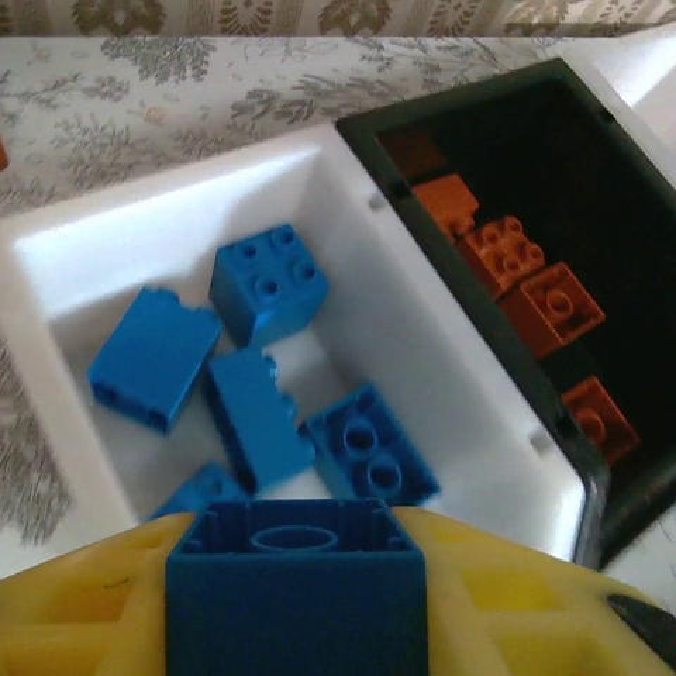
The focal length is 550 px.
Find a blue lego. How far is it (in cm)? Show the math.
Pixel: (368, 458)
Endpoints: (327, 484), (405, 435)
Size in pixels = sqrt((405 - 327)^2 + (484 - 435)^2) = 92 px
Physical size ≈ 3.4 cm
Depth = focal length * physical size / size in pixels = 550 * 3.4 / 92 = 20.3 cm
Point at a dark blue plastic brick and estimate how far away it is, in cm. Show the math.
Pixel: (286, 587)
Endpoints: (166, 587), (426, 587)
Size in pixels = 426 - 166 = 260 px
Physical size ≈ 3.2 cm
Depth = focal length * physical size / size in pixels = 550 * 3.2 / 260 = 6.8 cm
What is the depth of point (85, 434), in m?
0.131
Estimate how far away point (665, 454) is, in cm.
20.7
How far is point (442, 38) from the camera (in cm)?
35.0
